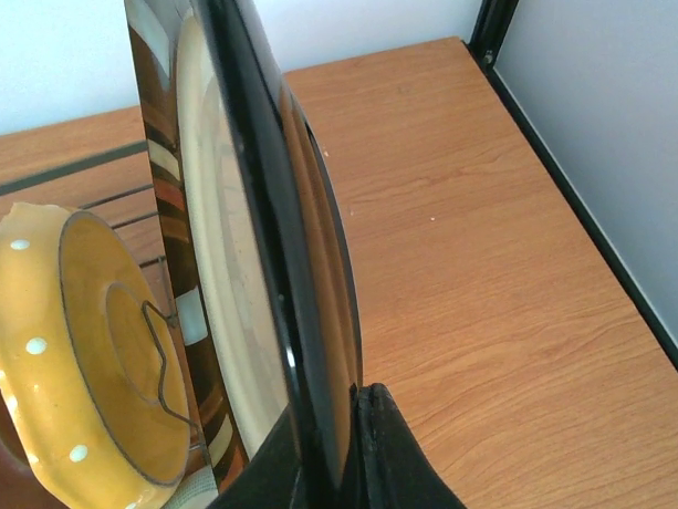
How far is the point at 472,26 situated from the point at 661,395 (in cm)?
45.8

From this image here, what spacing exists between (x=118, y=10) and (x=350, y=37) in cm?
24.5

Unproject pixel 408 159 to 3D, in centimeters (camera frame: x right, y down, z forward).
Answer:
(7.2, -9.8, 44.8)

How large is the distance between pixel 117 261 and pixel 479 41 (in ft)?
1.649

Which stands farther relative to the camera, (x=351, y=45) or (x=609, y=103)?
(x=351, y=45)

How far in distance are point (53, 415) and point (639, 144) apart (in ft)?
1.589

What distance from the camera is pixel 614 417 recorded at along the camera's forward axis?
1.098ft

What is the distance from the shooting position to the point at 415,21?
1.686 feet

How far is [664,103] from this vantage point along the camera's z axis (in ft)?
1.206

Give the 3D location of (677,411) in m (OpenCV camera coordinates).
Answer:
(0.263, 0.122, 0.336)

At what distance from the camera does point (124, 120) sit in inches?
18.72

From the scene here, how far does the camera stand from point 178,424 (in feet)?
0.939

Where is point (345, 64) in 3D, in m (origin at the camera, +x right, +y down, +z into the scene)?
(0.008, -0.226, 0.514)

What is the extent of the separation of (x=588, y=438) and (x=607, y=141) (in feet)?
0.942

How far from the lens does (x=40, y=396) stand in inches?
6.66

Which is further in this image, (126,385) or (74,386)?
(126,385)

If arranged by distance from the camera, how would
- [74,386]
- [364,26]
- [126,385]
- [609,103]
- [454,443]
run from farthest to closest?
[364,26] > [609,103] > [454,443] > [126,385] > [74,386]

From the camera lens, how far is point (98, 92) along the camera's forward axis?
1.534ft

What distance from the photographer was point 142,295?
1.002 feet

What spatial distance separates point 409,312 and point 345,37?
0.334 m

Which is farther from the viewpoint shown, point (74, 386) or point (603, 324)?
point (603, 324)

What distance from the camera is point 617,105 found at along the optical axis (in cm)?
41.3

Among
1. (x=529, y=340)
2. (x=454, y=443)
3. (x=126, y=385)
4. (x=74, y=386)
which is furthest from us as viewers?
(x=529, y=340)
